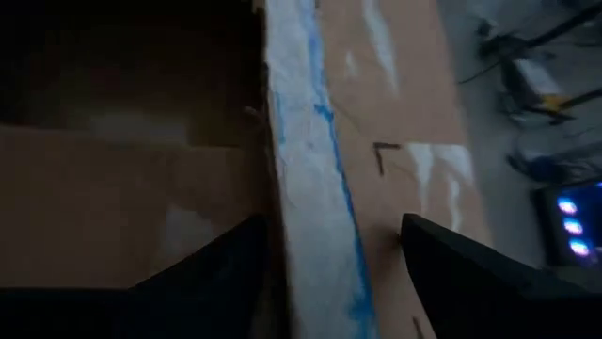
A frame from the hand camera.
Say which is nearer to the lens: pixel (567, 283) or pixel (408, 217).
pixel (567, 283)
what is distance between pixel (262, 306) and pixel (408, 217)
Measure in centimetres.
5.4
Pixel (271, 247) is how far from the camera? Measure in centimetres.
10.0
Give the depth of pixel (453, 243) relative to the camera. Measure in centimetres.
7.9
Pixel (261, 307) is how far from the camera? Measure in centimetres.
9.1
How far off is pixel (262, 306) from whoever took this picture? Measure in centimetres.
9.2
How far does the camera sit from pixel (228, 241)? Measure in centimetres.
7.9
